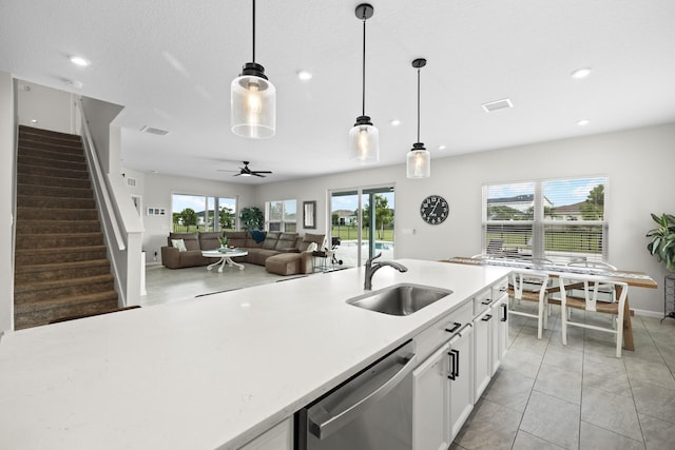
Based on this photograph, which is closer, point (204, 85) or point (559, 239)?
point (204, 85)

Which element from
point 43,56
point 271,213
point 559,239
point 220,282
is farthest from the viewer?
point 271,213

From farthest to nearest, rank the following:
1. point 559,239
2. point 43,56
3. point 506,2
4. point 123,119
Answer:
point 559,239
point 123,119
point 43,56
point 506,2

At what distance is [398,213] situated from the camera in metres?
6.56

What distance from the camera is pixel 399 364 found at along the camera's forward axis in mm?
1084

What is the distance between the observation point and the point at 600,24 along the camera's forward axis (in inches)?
77.5

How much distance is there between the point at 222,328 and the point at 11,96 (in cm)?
344

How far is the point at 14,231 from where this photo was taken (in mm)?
3328

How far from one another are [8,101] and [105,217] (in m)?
1.79

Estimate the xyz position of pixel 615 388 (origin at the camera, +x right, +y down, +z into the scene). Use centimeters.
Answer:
(217, 128, 225)

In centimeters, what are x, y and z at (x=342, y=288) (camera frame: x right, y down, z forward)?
(3, 40, 185)

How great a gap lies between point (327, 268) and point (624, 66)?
6.26 meters

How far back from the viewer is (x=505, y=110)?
3.42m

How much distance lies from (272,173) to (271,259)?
2.30 meters

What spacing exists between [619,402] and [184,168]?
8394 millimetres

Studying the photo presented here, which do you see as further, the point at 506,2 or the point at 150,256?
the point at 150,256

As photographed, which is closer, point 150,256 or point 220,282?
point 220,282

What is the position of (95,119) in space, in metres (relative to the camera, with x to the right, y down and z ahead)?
(-4.00, -1.74, 4.77)

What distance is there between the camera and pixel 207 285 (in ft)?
18.5

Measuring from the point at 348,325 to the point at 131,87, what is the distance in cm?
334

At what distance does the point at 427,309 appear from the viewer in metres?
1.42

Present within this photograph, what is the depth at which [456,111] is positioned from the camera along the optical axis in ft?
11.4

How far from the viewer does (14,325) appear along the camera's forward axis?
2.81 metres
